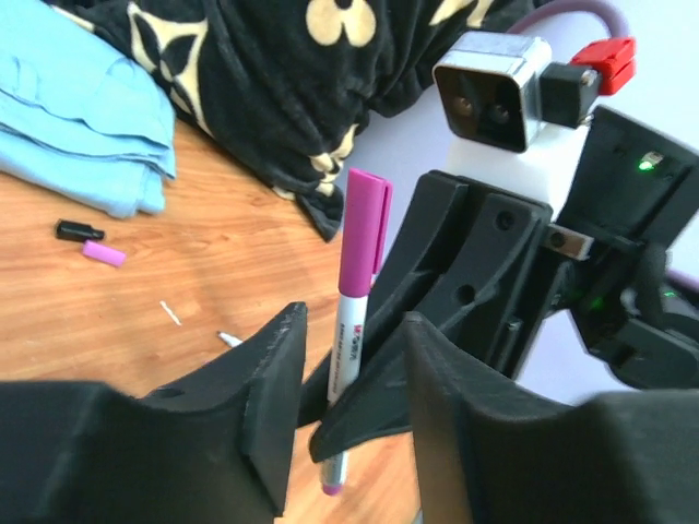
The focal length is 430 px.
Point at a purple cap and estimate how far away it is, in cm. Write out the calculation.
Location: (367, 204)
Edge pixels: (355, 298), (371, 175)
Span in the image = sqrt((371 - 355)**2 + (298 - 175)**2) = 124 px
Real span ~ 4.0 cm
Distance from the camera = focal length * real span / span in the image = 430 * 4.0 / 124 = 13.9 cm
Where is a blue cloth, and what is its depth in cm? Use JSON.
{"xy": [89, 120], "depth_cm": 38.4}
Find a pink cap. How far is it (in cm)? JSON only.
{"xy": [93, 250], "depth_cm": 34.4}
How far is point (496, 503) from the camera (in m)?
0.06
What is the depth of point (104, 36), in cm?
48.2
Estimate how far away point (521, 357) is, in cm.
19.0
